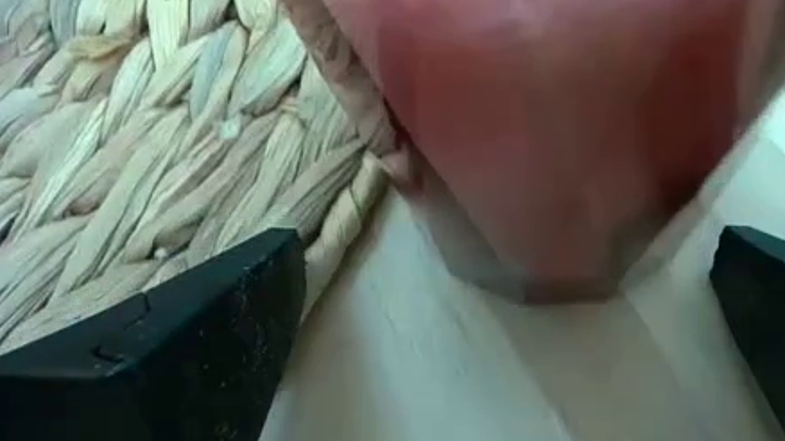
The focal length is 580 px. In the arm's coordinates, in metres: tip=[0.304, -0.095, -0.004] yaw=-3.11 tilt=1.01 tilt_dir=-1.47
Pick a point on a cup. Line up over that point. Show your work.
Cup: at (558, 51)
Spot straight below the gripper: (521, 249)
Offset right in the picture ~ 0.006 m
Offset up in the picture ~ -0.007 m, after correcting for the viewing angle (in raw pixels, the point is above the landing spot)
Picture right, in the arm's axes = (cos(yaw), sin(yaw)) = (cos(-3.11), sin(-3.11)) = (-1.000, -0.032)
Picture up, in the arm's axes = (-sin(yaw), cos(yaw)) = (0.032, -1.000)
Move = offset right * picture right + offset up * picture up = 0.006 * (-1.000, -0.032) + (-0.007) * (0.032, -1.000) = (-0.006, 0.007) m
Goal = tip + move = (0.304, -0.095) + (-0.006, 0.007) = (0.298, -0.088) m
Distance to move = sqrt((-0.006)**2 + 0.007**2) = 0.009 m
Lined up before moving (within 0.02 m)? 0.009 < 0.02, so yes
